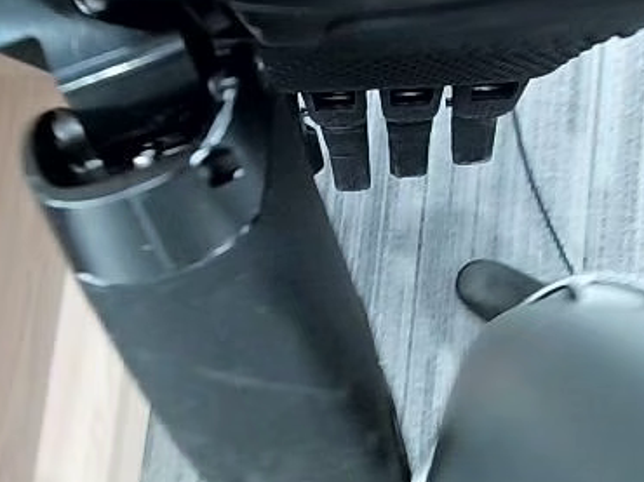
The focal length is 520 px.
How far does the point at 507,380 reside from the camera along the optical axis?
0.117m

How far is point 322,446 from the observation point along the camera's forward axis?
86mm

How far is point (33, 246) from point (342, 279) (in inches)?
27.56

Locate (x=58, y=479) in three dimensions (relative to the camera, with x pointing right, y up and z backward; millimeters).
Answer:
(-311, -281, -647)

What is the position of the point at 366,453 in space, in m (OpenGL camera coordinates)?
(0.008, -0.036, -0.092)

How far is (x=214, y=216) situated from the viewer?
0.204ft

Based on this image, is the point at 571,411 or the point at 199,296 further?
the point at 571,411

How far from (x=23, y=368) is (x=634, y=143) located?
0.752 metres

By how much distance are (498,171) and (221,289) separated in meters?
0.553

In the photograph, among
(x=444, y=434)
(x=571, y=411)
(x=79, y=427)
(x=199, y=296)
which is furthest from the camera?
(x=79, y=427)

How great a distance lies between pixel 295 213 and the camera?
0.070 m

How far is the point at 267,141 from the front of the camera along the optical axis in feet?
0.212

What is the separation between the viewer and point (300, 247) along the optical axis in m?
0.072

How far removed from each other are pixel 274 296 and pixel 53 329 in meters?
0.682

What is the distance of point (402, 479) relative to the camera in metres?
0.105

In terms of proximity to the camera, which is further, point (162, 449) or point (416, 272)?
point (162, 449)

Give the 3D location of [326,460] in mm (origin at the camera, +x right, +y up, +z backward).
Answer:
(1, -36, -88)

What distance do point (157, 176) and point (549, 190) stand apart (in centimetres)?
56.2

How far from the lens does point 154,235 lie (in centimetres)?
6.1

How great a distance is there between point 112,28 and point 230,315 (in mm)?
37

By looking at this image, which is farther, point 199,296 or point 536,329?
point 536,329

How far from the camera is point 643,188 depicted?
1.715ft

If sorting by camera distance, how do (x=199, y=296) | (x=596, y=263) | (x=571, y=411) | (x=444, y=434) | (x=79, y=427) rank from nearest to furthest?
1. (x=199, y=296)
2. (x=571, y=411)
3. (x=444, y=434)
4. (x=596, y=263)
5. (x=79, y=427)
